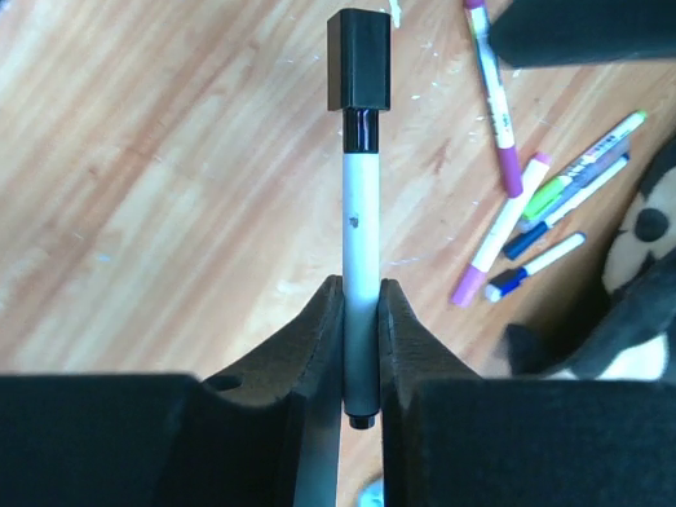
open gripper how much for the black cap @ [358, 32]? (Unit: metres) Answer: around 0.015 m
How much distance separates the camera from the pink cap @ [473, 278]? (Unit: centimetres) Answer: around 36.0 cm
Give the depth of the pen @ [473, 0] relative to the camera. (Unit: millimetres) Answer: around 263 mm
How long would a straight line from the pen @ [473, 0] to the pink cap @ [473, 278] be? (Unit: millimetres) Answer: around 184 mm
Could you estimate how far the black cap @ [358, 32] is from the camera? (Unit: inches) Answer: around 4.6 in
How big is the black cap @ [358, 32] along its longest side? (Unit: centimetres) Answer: around 2.2 cm
